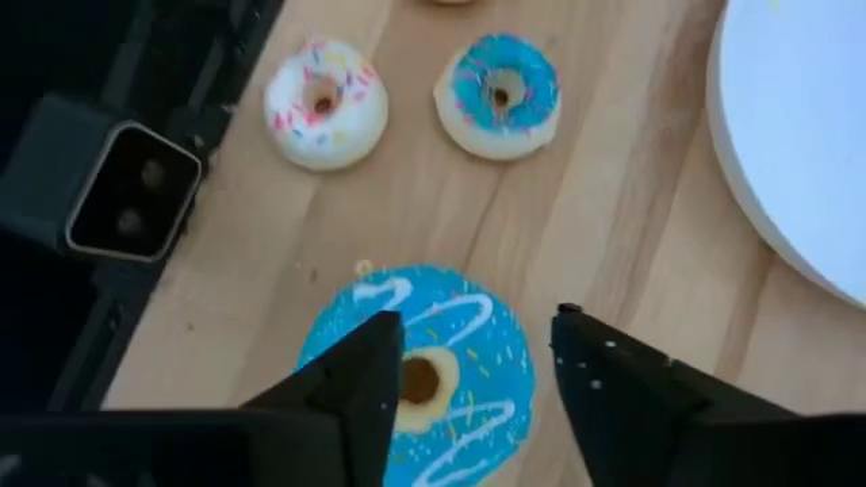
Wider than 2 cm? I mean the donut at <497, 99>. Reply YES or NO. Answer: YES.
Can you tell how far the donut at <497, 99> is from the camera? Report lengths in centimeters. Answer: It's roughly 16.1 cm from the lens.
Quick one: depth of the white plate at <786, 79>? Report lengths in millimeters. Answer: 170 mm.
